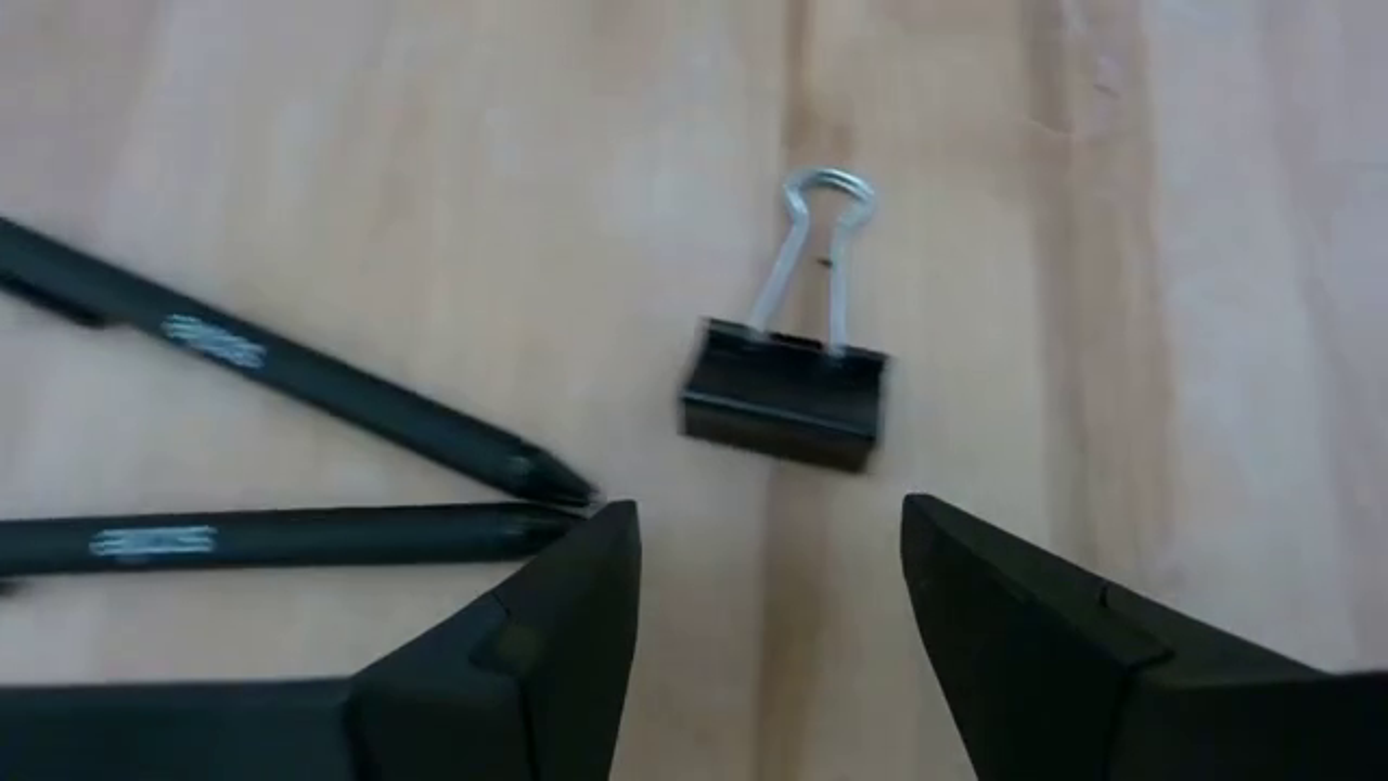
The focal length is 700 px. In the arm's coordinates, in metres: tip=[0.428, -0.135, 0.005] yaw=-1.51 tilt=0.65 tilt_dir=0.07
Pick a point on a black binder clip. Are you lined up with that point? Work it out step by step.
Black binder clip: at (786, 402)
Spot straight below the gripper: (761, 525)
Gap right in the picture ~ 0.004 m
Gap up in the picture ~ 0.020 m
Picture right, in the arm's axes = (cos(yaw), sin(yaw)) = (cos(-1.51), sin(-1.51)) = (0.061, -0.998)
Picture up, in the arm's axes = (-sin(yaw), cos(yaw)) = (0.998, 0.061)
Move = gap right * picture right + gap up * picture up = 0.004 * (0.061, -0.998) + 0.020 * (0.998, 0.061) = (0.020, -0.003) m
Goal = tip + move = (0.428, -0.135) + (0.020, -0.003) = (0.448, -0.138) m
Distance to move = sqrt(0.020**2 + (-0.003)**2) = 0.02022 m
Lined up (within 0.02 m)? 0.02022 >= 0.02, so no
